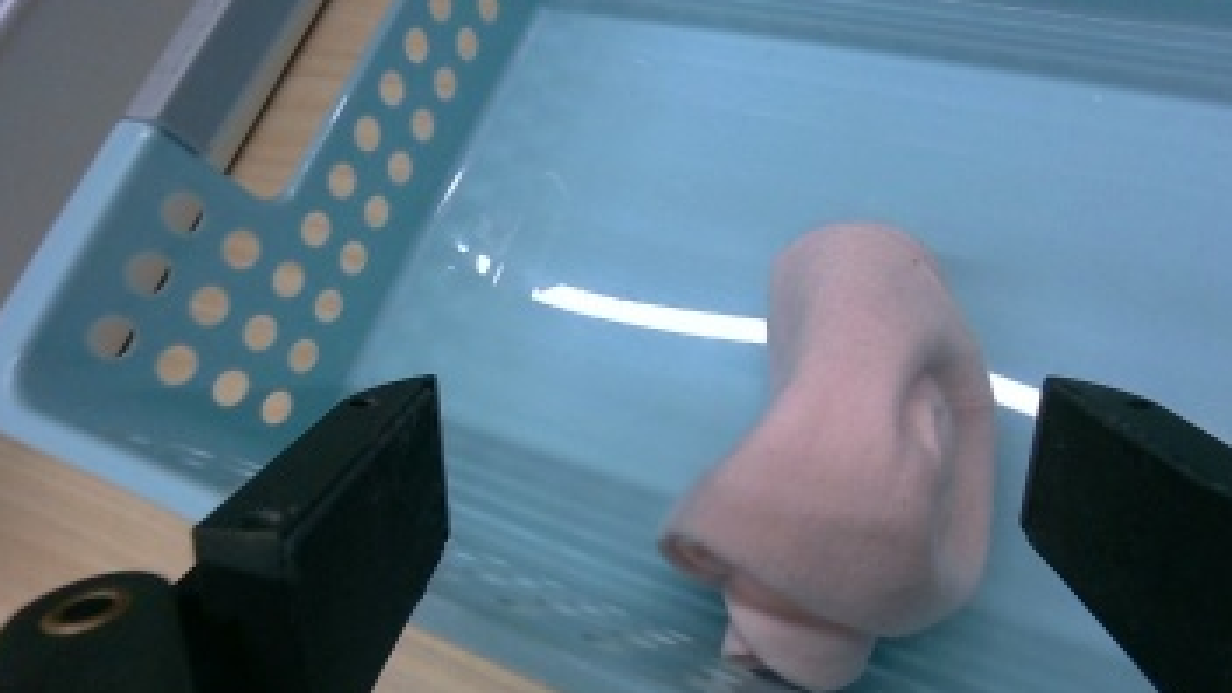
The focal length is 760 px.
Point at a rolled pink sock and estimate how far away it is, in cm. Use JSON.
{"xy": [866, 460], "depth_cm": 12.7}
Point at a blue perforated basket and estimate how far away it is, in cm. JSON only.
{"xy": [159, 327], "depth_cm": 16.5}
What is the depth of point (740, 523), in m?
0.13
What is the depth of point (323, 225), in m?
0.20
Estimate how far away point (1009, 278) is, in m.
0.19
